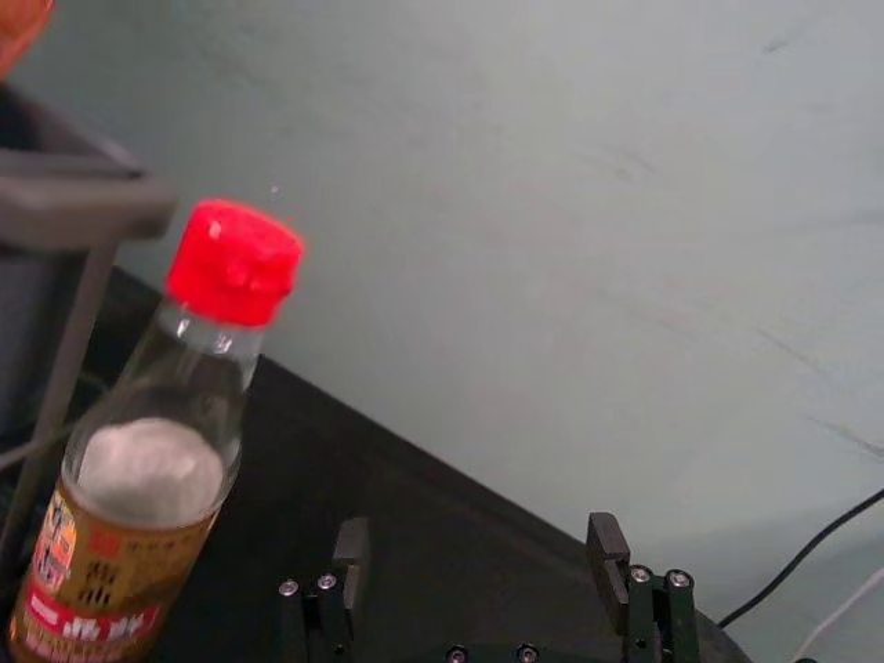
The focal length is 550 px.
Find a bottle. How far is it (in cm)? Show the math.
Pixel: (152, 456)
Endpoints: (88, 412), (232, 483)
Size in the image = sqrt((232 - 88)**2 + (483 - 412)**2) = 161 px
Real size ~ 4.5 cm
Distance from the camera = focal length * real size / size in the image = 550 * 4.5 / 161 = 15.4 cm
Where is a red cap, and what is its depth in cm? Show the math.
Pixel: (231, 275)
Endpoints: (181, 244), (292, 286)
Size in the image = sqrt((292 - 181)**2 + (286 - 244)**2) = 119 px
Real size ~ 2.8 cm
Distance from the camera = focal length * real size / size in the image = 550 * 2.8 / 119 = 12.9 cm
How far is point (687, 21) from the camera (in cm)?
56.4
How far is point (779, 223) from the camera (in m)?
0.602
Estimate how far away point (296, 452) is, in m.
0.345
